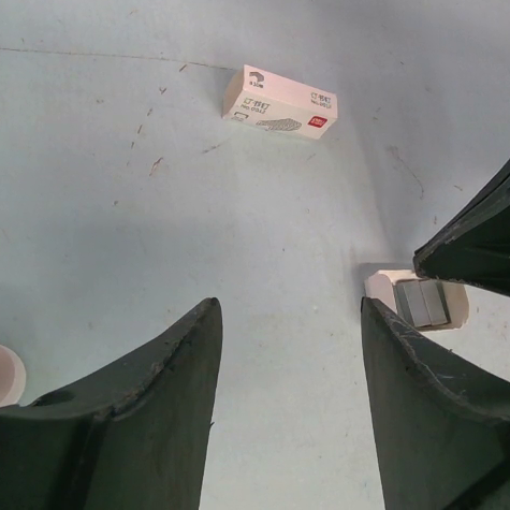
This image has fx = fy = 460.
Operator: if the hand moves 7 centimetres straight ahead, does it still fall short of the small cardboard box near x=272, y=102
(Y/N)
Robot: Y
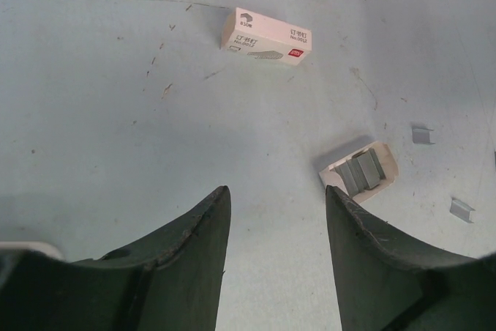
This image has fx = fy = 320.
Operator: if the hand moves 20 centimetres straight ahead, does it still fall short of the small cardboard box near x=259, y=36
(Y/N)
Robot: N
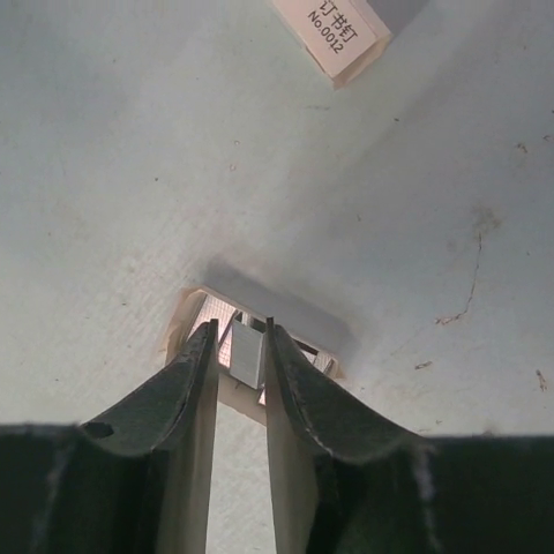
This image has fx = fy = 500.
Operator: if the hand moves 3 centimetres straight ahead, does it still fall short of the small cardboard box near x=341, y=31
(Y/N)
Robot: Y
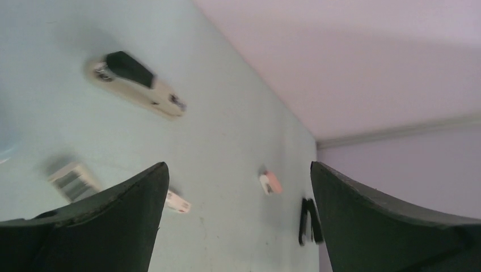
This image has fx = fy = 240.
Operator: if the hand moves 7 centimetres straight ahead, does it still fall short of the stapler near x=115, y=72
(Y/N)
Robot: Y
